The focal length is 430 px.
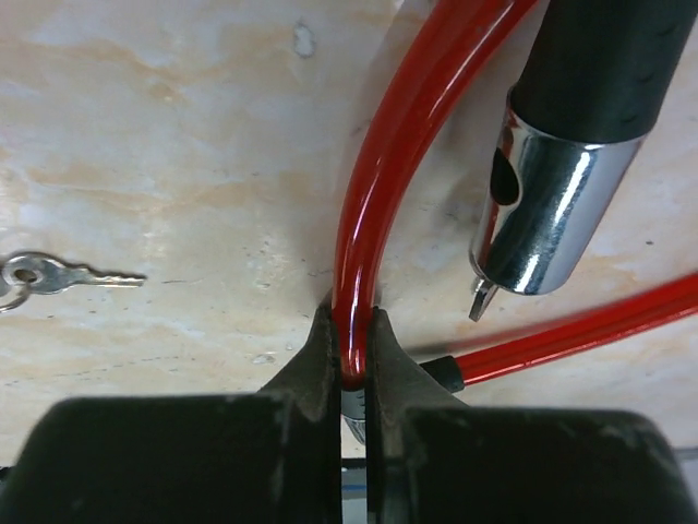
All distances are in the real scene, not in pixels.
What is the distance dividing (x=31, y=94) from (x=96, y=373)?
0.411 ft

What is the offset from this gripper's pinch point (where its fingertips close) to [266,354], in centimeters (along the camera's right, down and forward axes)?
(-3.6, 1.7, 2.1)

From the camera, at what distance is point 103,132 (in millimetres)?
83

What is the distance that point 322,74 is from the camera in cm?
7.9

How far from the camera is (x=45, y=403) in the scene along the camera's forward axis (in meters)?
0.184

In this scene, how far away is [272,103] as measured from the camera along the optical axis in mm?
83

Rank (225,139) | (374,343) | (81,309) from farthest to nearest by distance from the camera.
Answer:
(81,309)
(374,343)
(225,139)

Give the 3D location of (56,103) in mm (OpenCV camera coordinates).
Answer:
(-55, -29, 77)

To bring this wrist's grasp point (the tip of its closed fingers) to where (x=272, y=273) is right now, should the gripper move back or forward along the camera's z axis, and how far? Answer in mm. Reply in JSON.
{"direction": "back", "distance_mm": 22}

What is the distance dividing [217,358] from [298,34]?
0.430ft

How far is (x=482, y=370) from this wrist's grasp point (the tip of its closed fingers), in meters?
0.069

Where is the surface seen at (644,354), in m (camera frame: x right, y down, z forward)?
(0.155, 0.049, 0.226)

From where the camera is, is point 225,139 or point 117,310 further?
point 117,310

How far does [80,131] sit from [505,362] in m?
0.168

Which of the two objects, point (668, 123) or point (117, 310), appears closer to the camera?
point (668, 123)

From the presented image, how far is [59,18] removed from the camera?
2.61 inches

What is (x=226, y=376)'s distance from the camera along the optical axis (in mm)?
182

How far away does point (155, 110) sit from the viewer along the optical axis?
0.265ft

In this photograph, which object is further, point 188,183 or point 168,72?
point 188,183

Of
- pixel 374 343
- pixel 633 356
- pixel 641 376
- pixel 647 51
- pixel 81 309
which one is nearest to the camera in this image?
pixel 647 51

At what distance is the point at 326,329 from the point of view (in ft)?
0.398

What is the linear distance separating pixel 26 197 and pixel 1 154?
1.2 centimetres

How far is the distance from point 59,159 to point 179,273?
0.144 ft

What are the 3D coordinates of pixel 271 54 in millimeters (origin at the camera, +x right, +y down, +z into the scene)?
(-15, -37, 75)

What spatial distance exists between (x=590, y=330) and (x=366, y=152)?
5.44 inches

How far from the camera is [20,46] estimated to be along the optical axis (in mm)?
69

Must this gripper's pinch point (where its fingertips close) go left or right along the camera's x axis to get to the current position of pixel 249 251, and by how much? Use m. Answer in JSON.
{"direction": "left", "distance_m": 0.030}
